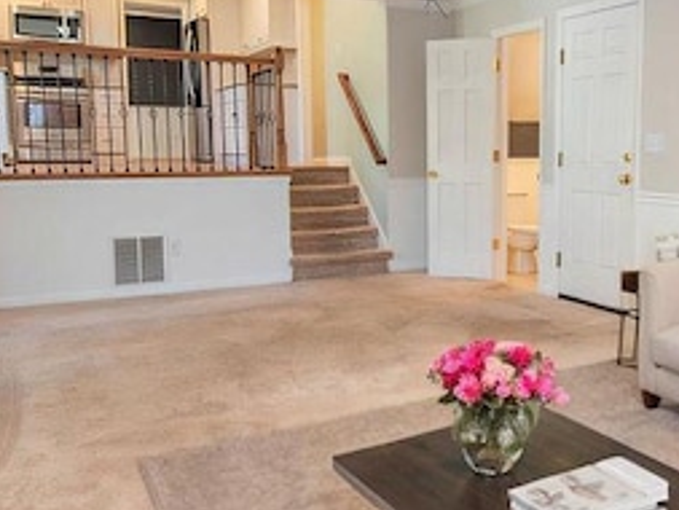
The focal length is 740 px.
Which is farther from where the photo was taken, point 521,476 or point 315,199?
point 315,199

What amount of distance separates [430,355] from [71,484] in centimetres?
188

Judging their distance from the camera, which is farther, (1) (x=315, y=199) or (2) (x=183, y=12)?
(2) (x=183, y=12)

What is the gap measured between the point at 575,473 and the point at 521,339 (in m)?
2.57

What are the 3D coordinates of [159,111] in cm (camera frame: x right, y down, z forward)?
(-197, -167, 886)

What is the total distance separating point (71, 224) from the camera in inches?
229

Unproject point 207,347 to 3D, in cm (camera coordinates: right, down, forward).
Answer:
(-70, 51, 442)

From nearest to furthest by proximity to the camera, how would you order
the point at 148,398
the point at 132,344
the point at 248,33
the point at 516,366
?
1. the point at 516,366
2. the point at 148,398
3. the point at 132,344
4. the point at 248,33

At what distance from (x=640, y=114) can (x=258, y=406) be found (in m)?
2.84

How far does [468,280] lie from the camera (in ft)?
20.0

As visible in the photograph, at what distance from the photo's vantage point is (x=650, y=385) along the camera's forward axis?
3033mm

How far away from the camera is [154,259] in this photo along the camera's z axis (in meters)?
6.03

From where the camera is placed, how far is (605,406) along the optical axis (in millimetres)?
3143

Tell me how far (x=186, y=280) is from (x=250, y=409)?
2.85m

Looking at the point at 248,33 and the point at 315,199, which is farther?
the point at 248,33

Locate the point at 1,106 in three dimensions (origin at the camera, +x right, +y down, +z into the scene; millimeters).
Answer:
(-2445, -1135, 5978)

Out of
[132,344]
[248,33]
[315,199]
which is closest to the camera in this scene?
[132,344]

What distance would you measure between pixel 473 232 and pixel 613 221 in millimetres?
1563

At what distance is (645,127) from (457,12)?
8.58 ft

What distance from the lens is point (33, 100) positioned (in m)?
7.80

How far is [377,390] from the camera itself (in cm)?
354

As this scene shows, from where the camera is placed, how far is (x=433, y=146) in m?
6.17

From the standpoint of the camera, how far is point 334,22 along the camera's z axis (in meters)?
7.63
